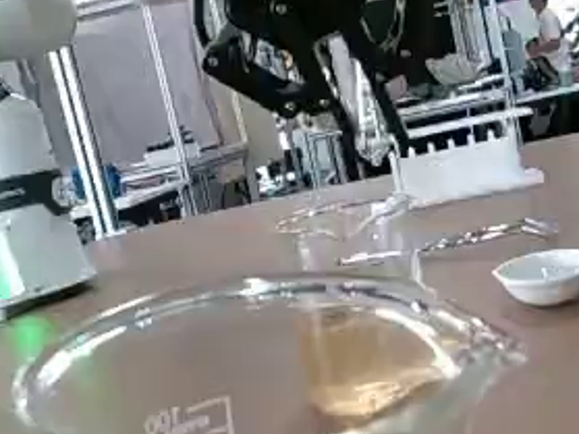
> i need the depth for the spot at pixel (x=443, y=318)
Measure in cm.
About 11.8cm from the camera.
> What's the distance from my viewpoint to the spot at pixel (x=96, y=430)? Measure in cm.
That's 11.4cm.
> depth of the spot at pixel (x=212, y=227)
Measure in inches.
53.4in, roughly.
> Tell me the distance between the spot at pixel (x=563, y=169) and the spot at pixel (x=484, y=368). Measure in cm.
~105.7cm
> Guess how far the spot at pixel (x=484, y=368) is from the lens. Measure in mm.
The depth is 105mm.
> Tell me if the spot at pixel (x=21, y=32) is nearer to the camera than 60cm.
no
